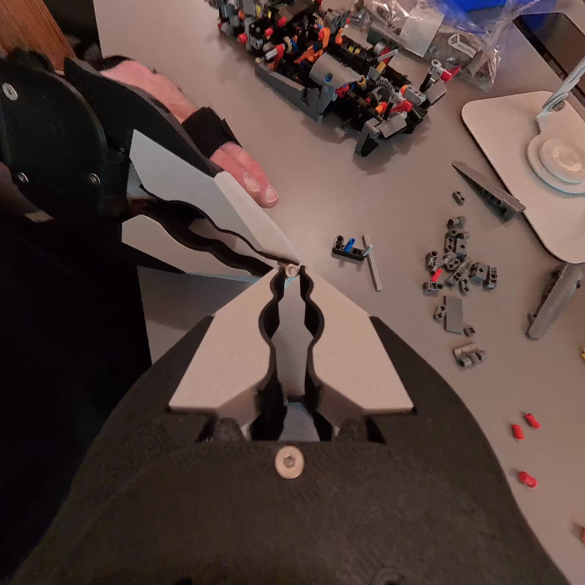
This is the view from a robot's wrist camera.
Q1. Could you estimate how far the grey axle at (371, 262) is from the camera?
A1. 0.225 metres.

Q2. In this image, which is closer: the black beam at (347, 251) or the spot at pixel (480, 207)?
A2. The black beam at (347, 251).

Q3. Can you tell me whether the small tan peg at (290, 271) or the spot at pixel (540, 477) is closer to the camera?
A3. The small tan peg at (290, 271).

